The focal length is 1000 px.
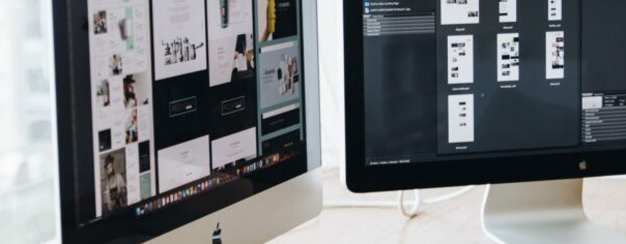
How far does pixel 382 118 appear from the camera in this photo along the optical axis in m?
1.20

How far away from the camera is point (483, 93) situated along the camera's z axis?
4.03ft

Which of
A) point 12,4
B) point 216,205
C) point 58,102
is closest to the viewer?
point 58,102

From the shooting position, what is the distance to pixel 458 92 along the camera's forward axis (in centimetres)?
122

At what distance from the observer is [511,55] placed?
1.23 meters

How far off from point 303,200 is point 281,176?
0.07m

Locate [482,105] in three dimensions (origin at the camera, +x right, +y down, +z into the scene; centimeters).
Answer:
(21, -2, 123)

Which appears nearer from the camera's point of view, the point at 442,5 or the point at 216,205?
the point at 216,205

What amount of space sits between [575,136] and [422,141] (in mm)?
201

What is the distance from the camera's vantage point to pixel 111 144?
0.84 metres

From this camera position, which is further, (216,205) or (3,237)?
(3,237)

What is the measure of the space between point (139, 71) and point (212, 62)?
0.13m

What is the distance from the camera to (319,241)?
137cm

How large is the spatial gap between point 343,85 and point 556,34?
28cm

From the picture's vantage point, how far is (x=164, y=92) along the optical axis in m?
0.91

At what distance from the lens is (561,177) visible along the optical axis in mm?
1271

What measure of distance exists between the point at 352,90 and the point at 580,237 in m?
0.39

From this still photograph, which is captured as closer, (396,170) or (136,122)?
(136,122)

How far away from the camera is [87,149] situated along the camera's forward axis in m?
0.81

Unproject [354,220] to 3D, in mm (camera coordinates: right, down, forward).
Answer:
(62, 146, 1488)

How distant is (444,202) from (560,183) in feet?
0.80

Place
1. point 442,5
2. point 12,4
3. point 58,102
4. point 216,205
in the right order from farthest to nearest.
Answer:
point 12,4 > point 442,5 > point 216,205 > point 58,102

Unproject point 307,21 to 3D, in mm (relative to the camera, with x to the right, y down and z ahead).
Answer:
(-7, -117, 1161)
